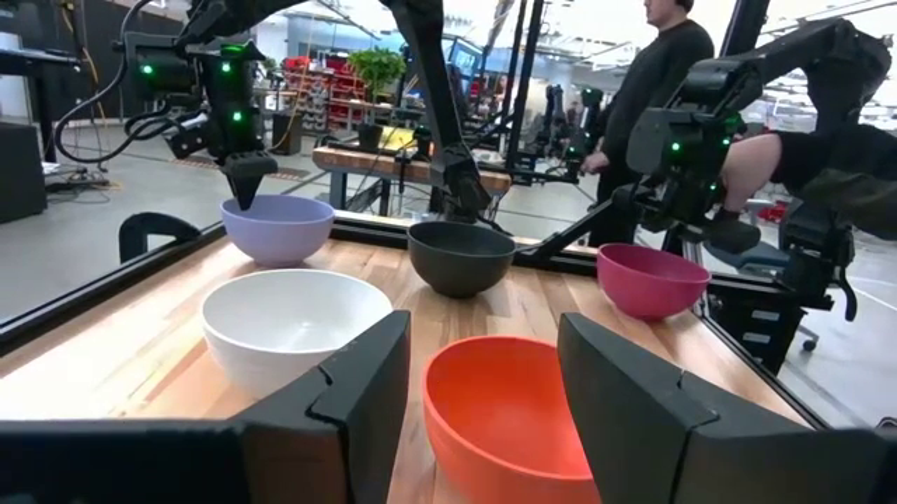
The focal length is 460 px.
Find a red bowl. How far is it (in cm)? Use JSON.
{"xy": [652, 280], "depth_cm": 58.0}
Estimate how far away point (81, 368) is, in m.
0.369
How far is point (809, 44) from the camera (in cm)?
51.4
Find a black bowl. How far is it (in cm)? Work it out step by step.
Location: (446, 259)
Opposite edges: (411, 256), (509, 265)
Apparent size = √((509 − 411)² + (265 − 256)²) = 98 px
Actual size ≈ 12.5 cm
Distance from the camera = focal length × actual size / apparent size = 460 × 12.5 / 98 = 58.7 cm
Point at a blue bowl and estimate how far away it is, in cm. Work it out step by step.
Location: (278, 231)
Opposite edges: (227, 231), (330, 231)
Apparent size = 330 − 227 = 103 px
Actual size ≈ 13.0 cm
Distance from the camera = focal length × actual size / apparent size = 460 × 13.0 / 103 = 58.1 cm
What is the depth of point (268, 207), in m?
0.679
